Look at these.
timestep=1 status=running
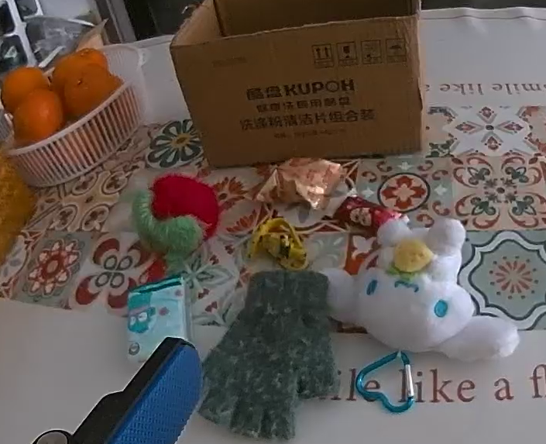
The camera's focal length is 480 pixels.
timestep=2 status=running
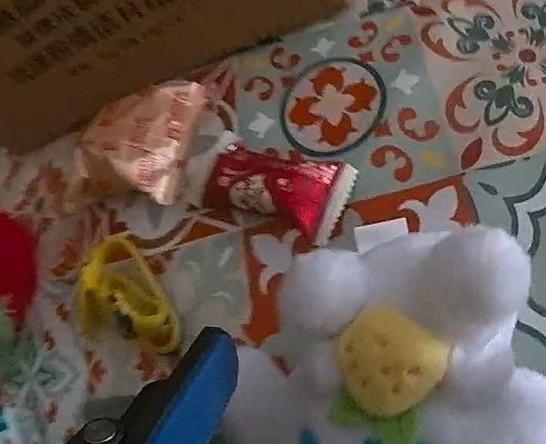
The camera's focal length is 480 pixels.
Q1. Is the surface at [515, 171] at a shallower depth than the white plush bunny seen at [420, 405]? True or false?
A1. false

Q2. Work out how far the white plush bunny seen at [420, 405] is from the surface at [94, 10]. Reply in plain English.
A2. The estimated distance from the surface at [94, 10] to the white plush bunny seen at [420, 405] is 212 millimetres.

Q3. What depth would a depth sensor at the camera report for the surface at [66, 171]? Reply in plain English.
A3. The camera's distance to the surface at [66, 171] comes out to 270 millimetres.

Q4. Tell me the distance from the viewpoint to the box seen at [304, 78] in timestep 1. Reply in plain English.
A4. From where the picture was taken, the box seen at [304, 78] in timestep 1 is about 425 millimetres away.

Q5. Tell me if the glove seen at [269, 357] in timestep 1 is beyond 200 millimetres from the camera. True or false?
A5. true

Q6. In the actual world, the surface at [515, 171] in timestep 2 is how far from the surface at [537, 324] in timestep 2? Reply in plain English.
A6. A string stretched from the surface at [515, 171] in timestep 2 to the surface at [537, 324] in timestep 2 would measure 61 millimetres.

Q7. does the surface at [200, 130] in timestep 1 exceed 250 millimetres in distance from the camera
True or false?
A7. true

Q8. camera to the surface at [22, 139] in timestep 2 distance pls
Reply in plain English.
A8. The distance from the camera to the surface at [22, 139] in timestep 2 is 275 millimetres.

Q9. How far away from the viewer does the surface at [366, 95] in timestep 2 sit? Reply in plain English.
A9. The scene depth at the surface at [366, 95] in timestep 2 is 206 millimetres.

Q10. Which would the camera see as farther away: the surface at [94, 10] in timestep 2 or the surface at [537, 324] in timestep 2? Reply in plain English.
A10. Looking at the surface at [94, 10] in timestep 2 and the surface at [537, 324] in timestep 2, the one further back is the surface at [94, 10] in timestep 2.

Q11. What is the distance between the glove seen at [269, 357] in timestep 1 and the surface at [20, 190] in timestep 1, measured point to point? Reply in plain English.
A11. The actual distance between the glove seen at [269, 357] in timestep 1 and the surface at [20, 190] in timestep 1 is close to 429 millimetres.

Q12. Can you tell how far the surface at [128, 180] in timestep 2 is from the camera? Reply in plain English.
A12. Measured from the camera, the surface at [128, 180] in timestep 2 is 207 millimetres away.

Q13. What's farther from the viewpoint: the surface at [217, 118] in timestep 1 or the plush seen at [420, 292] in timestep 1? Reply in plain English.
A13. Out of the surface at [217, 118] in timestep 1 and the plush seen at [420, 292] in timestep 1, the one further from the camera is the surface at [217, 118] in timestep 1.

